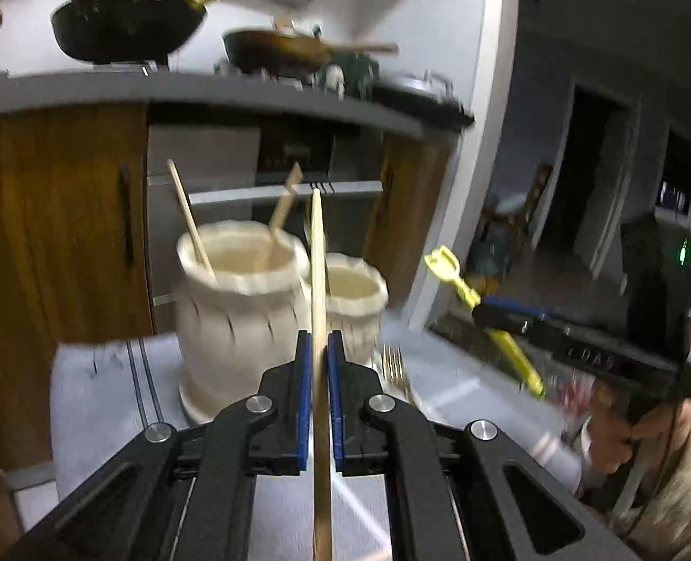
Given the spot at (130, 247) and the spot at (396, 457), the farther one from the lens is the spot at (130, 247).
The estimated depth of the spot at (227, 163) from the camera is 478 millimetres.
The scene depth at the spot at (427, 212) is 1142 millimetres.
Along the camera's viewing axis, the spot at (352, 348) is 247 millimetres out.
